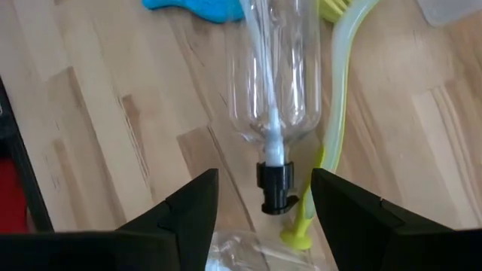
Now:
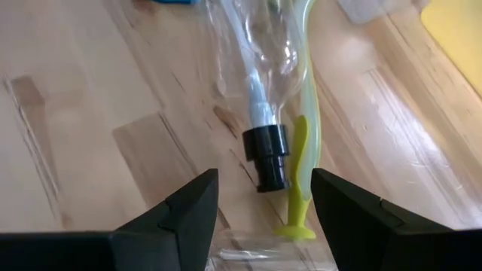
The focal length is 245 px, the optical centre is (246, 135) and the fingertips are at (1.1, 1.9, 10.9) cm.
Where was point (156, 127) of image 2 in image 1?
[204, 136]
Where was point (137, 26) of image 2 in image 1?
[195, 49]
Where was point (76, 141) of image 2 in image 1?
[156, 142]
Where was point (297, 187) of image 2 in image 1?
[302, 209]
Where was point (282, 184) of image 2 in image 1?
[280, 211]
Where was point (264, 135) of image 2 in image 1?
[271, 172]
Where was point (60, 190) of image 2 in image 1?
[149, 173]
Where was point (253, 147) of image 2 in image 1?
[261, 180]
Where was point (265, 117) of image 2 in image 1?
[273, 159]
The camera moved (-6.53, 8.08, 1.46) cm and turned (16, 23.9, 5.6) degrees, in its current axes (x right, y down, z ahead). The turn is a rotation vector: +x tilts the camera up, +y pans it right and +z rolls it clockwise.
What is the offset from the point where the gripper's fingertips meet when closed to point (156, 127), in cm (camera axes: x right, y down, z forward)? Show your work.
In image 1: (204, 136)
Lens distortion: small
Corrected for the turn = (204, 136) rotated by (-16, -23.9, -5.6) degrees = (81, 225)
Shift in y = 225 - 127 = 98 px
Pixels from centre = 225 - 135 = 90 px
Depth = (focal length × move down - pixels from centre × move ahead) / shift = (245 × 8.08 - 90 × 1.46) / 98 = (1979.6 - 131.4) / 98 = 1848.2 / 98 = 18.9 cm
Right of the camera = (x - centre x) × depth / focal length = (156 - 246) × 18.9 / 245 = -6.9 cm
Down from the camera = (y - centre y) × depth / focal length = (127 - 135) × 18.9 / 245 = -0.6 cm
Offset = (right, down, depth) - fingertips = (-6.9, -0.6, 18.9) - (1.1, 1.9, 10.9) = (-8.0, -2.5, 8.0) cm
Would closing now pinch that exact spot? no
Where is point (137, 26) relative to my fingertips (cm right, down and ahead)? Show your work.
In image 1: (195, 49)
Lens distortion: small
Corrected for the turn = (195, 49) rotated by (-16, -23.9, -5.6) degrees = (71, 123)
Shift in y = 123 - 26 = 97 px
Pixels from centre = 123 - 135 = -12 px
Depth = (focal length × move down - pixels from centre × move ahead) / shift = (245 × 8.08 - (-12) × 1.46) / 97 = (1979.6 - (-17.52)) / 97 = 1997.12 / 97 = 20.6 cm
Right of the camera ≈ -9.3 cm
Down from the camera ≈ -9.3 cm
Offset = (right, down, depth) - fingertips = (-9.3, -9.3, 20.6) - (1.1, 1.9, 10.9) = (-10.4, -11.2, 9.7) cm
Would closing now pinch that exact spot? no
